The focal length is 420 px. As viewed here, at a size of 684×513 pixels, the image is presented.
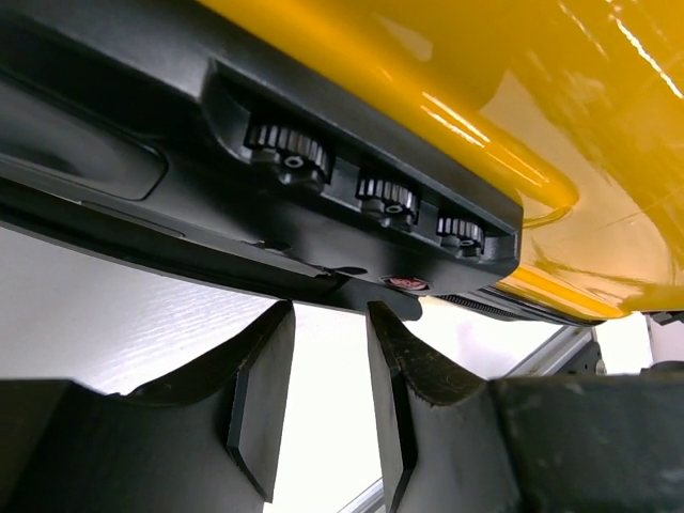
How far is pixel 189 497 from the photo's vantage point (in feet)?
0.201

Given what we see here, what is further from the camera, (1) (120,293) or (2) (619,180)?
(1) (120,293)

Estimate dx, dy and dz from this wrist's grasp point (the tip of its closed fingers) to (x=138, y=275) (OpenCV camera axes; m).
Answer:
(-0.090, -0.010, 0.044)

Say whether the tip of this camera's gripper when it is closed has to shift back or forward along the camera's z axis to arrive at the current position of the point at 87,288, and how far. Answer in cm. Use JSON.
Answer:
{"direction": "forward", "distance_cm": 3.0}

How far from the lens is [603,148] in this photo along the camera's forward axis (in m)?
0.063

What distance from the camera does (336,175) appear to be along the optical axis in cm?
6.2

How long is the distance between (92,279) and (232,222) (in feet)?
0.474

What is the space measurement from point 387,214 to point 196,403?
0.039 meters

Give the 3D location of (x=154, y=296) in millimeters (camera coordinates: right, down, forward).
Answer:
(-90, 16, 197)

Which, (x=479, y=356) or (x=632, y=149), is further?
(x=479, y=356)

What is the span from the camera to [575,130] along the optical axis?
0.060m

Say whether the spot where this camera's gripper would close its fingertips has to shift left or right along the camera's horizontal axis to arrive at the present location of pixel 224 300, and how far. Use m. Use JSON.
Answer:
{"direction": "left", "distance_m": 0.057}

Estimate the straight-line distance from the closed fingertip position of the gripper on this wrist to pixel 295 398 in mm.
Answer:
114

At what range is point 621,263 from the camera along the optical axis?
0.107 m

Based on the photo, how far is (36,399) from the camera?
0.033 m

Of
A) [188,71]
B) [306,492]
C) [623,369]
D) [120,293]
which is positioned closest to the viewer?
[188,71]

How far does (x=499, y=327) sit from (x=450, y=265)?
336 millimetres

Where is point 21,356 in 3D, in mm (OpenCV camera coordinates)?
(-128, 37, 164)

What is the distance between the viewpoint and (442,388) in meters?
0.071

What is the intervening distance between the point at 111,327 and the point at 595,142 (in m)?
0.193

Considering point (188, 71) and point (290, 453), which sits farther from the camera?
point (290, 453)

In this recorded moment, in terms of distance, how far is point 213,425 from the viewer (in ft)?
0.205

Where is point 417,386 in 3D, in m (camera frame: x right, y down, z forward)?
(0.013, 0.021, 0.072)

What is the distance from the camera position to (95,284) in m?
0.182

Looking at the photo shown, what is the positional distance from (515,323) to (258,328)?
13.84 inches

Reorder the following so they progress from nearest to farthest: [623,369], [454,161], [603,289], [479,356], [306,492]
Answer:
[454,161] → [603,289] → [306,492] → [479,356] → [623,369]
